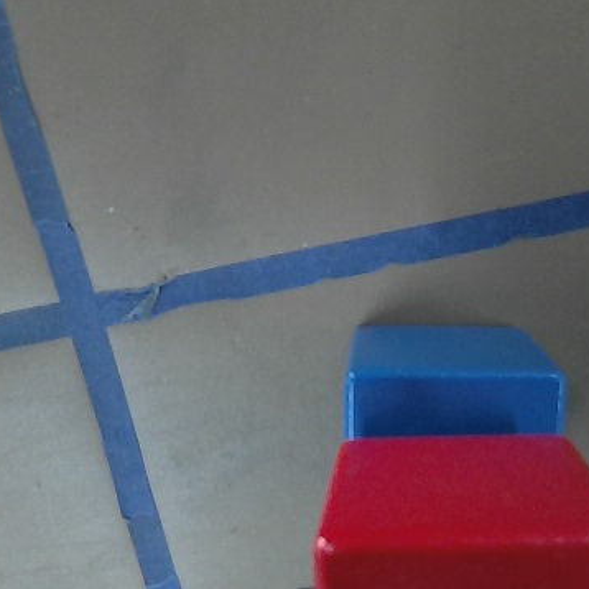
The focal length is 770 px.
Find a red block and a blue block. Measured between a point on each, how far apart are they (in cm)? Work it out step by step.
Red block: pixel (476, 565), depth: about 12.5 cm
Blue block: pixel (453, 389), depth: about 16.9 cm
Offset in the image plane: about 2.7 cm
Depth offset = 16.9 - 12.5 = 4.4 cm
Total distance = sqrt(offset in the image plane^2 + depth offset^2) = sqrt(2.7^2 + 4.4^2) = 5.2 cm
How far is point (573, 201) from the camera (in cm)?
20.9
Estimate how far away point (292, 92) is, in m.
0.20
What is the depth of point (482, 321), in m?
0.22
